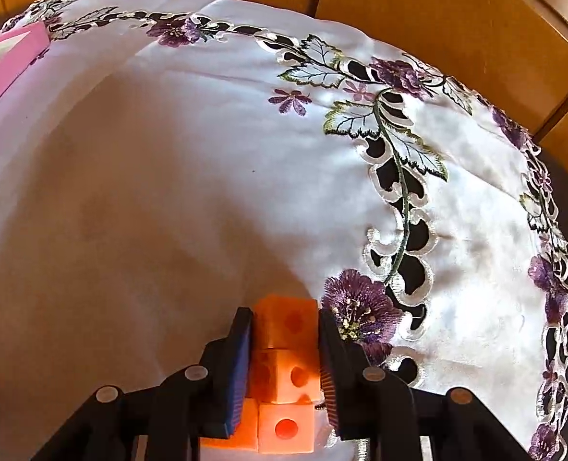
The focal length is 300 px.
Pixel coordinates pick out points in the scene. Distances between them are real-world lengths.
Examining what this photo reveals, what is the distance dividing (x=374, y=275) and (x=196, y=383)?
10.0 centimetres

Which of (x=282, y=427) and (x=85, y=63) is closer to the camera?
(x=282, y=427)

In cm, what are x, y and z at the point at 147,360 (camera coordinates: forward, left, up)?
(10.3, 5.6, -5.3)

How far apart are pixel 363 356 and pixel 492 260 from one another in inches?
5.31

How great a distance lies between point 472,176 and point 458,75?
22.4 cm

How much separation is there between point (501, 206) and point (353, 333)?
16.4 cm

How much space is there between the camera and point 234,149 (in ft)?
0.525

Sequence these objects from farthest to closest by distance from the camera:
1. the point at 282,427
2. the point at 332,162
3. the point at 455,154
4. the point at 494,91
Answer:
the point at 494,91 → the point at 455,154 → the point at 332,162 → the point at 282,427

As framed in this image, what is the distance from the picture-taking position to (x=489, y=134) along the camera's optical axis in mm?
228

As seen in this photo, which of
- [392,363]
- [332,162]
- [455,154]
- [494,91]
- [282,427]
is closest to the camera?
[282,427]

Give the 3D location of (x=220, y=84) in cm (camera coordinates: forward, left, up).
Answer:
(18.4, 4.4, 10.2)

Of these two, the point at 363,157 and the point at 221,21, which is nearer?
the point at 363,157

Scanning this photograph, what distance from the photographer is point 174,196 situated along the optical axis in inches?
5.49

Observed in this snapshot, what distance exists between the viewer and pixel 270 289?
0.419ft

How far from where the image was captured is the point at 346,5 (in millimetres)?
287

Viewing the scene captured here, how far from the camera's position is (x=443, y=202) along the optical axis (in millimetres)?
173

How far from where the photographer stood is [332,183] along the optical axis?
16.2 cm

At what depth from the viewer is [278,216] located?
0.478 feet

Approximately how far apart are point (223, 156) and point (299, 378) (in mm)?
118

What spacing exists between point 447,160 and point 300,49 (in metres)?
0.154

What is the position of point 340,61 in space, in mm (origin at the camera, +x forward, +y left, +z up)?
(224, -49, 148)

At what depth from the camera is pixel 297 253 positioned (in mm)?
139

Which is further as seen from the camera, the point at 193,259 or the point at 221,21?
the point at 221,21
